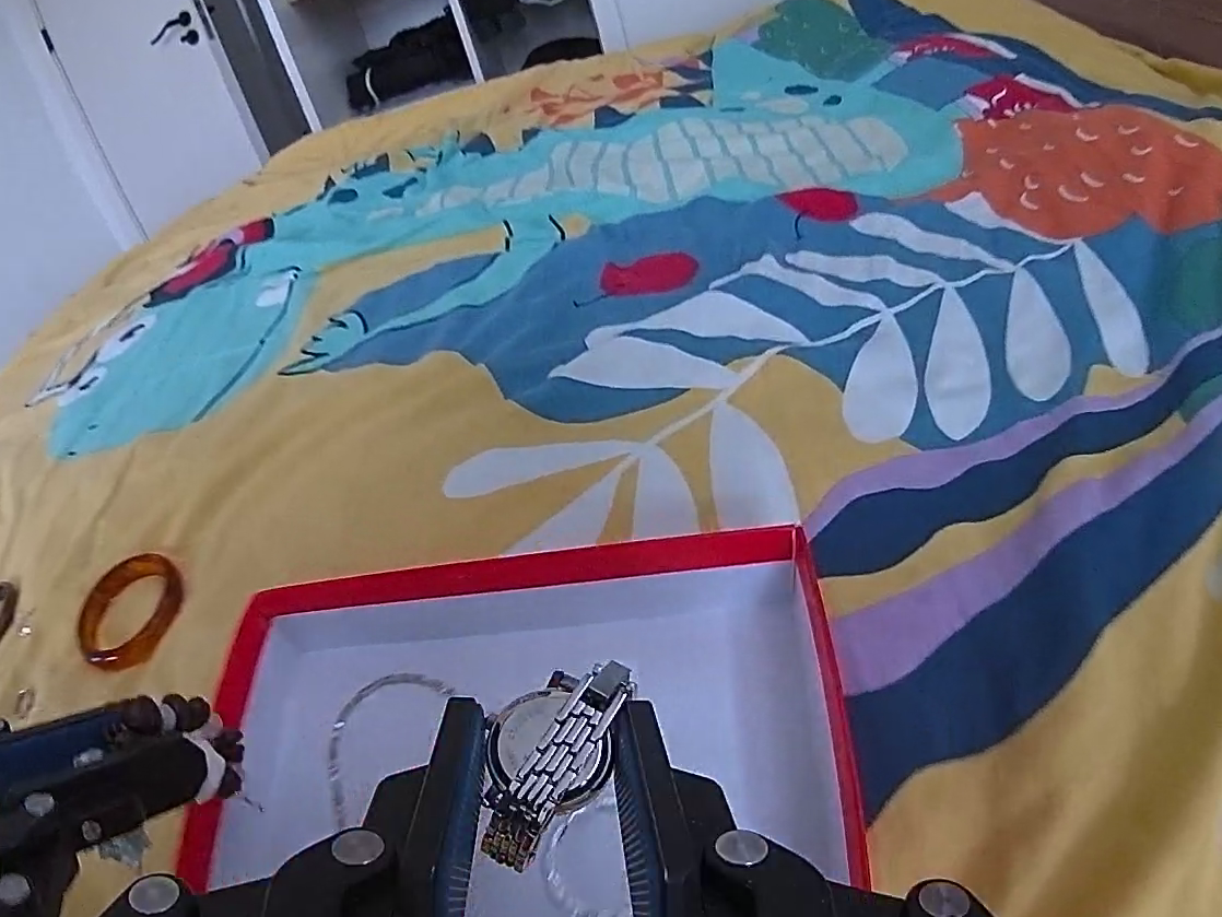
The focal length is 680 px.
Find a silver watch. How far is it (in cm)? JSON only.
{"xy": [556, 754], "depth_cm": 11.3}
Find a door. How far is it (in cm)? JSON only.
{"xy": [119, 77], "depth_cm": 137.2}
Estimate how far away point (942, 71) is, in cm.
44.2
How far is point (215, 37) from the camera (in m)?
1.233
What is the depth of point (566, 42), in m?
1.461
